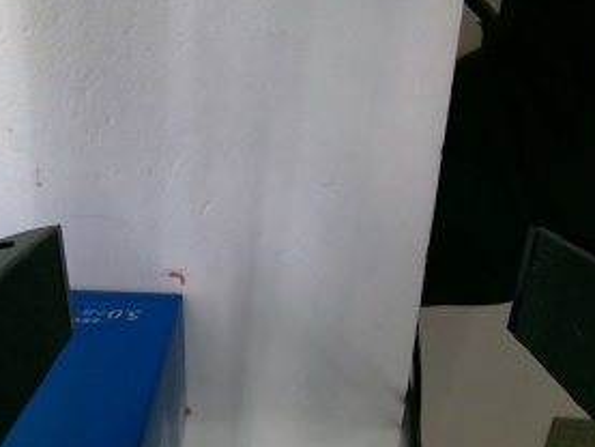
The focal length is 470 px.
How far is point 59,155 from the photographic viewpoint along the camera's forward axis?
0.794ft

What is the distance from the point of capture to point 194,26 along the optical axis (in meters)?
0.23

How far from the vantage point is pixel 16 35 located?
0.22m

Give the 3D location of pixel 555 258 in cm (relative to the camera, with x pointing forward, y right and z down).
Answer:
(9.3, 4.9, 0.7)

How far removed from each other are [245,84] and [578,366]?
0.20 meters

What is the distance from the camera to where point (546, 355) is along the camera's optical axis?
0.10 metres

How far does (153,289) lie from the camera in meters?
0.27

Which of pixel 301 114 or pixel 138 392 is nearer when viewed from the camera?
pixel 138 392

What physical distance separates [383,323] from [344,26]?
0.564 feet

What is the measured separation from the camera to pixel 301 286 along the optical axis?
28.1 centimetres

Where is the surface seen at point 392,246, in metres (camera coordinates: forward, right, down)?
(0.279, 0.054, 0.013)

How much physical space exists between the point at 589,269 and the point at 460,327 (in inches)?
46.22

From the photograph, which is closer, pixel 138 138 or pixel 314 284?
pixel 138 138

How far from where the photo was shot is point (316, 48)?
243 mm

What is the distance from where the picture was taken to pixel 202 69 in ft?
0.79

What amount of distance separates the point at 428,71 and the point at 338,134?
5.6cm

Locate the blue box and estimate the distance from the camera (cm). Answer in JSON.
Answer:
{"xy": [106, 402], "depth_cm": 17.6}
